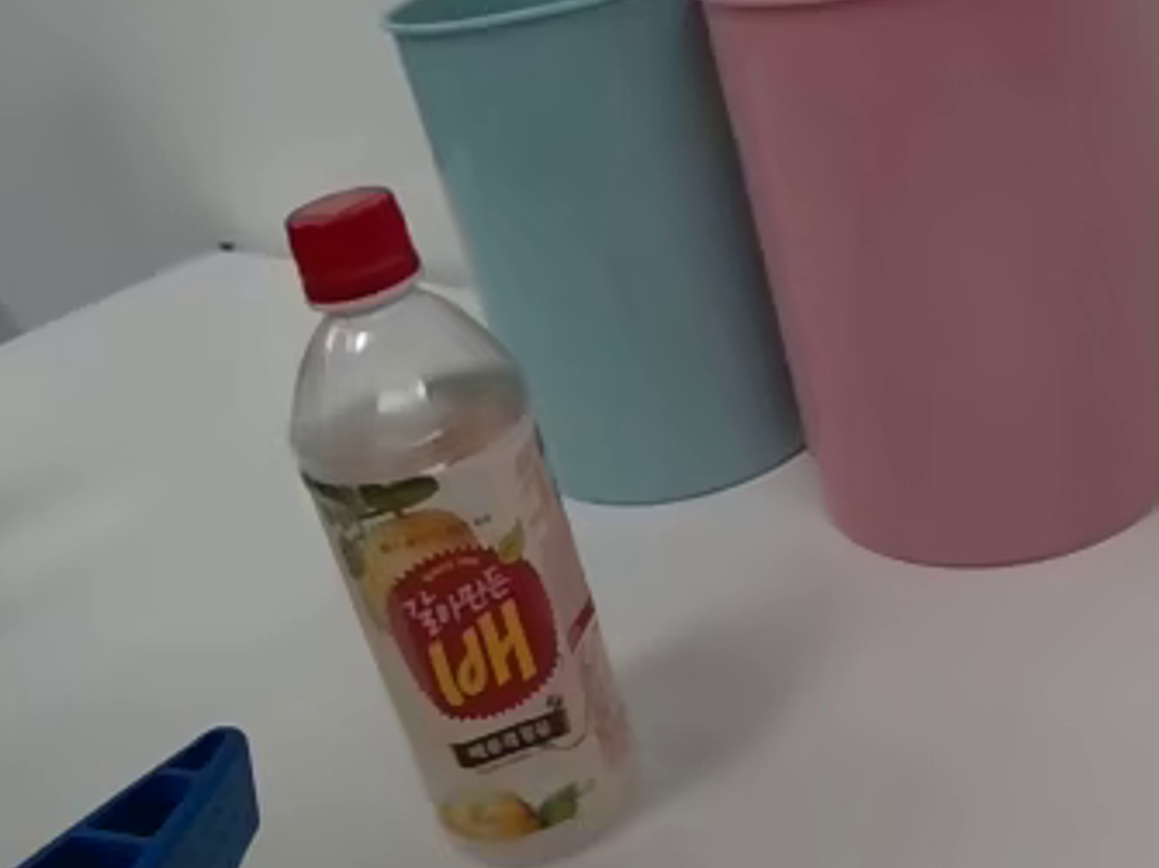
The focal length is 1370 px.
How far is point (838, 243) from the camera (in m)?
0.47
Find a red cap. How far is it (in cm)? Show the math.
Pixel: (354, 243)
Endpoints: (295, 265), (406, 228)
Size in the image = √((406 - 295)² + (265 - 228)²) = 117 px
Physical size ≈ 3.0 cm
Depth = focal length × physical size / size in the image = 1370 × 3.0 / 117 = 35.1 cm
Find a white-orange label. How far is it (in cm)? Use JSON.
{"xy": [489, 638], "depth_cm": 38.9}
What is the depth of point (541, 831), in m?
0.41
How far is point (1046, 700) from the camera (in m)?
0.44
